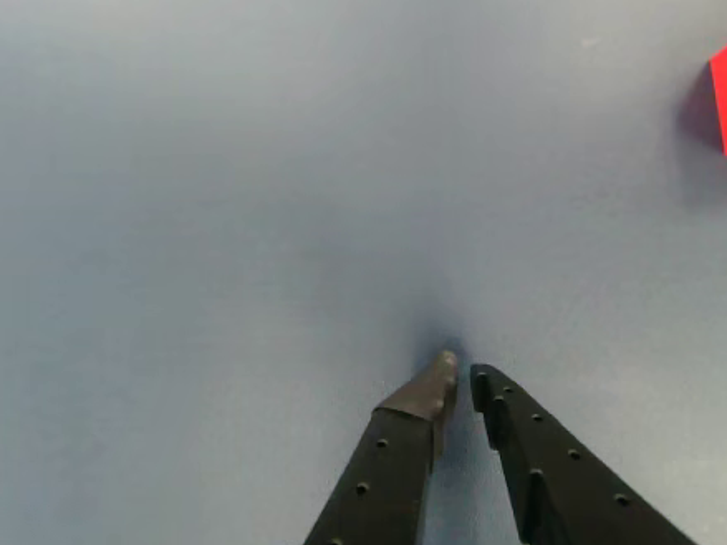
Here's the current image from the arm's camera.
Seen from the camera, which is farther off, the table at (178, 181) or the surface at (641, 287)? Use a full sentence.

Of the table at (178, 181) and the surface at (641, 287), the camera is farther from the table at (178, 181).

how far the surface at (80, 45) from the table at (178, 181)
A rough figure will do. Use a full sentence.

A string stretched from the surface at (80, 45) to the table at (178, 181) would measure 5 cm.

How far off is the surface at (101, 188) from whoever took this picture? A rough figure will do. Use a full sentence.

The distance from the camera to the surface at (101, 188) is 17 cm.

Identify the one closer to the camera: the surface at (80, 45) or the surface at (621, 174). Use a full sentence.

Between the surface at (80, 45) and the surface at (621, 174), the one that comes first in depth is the surface at (621, 174).

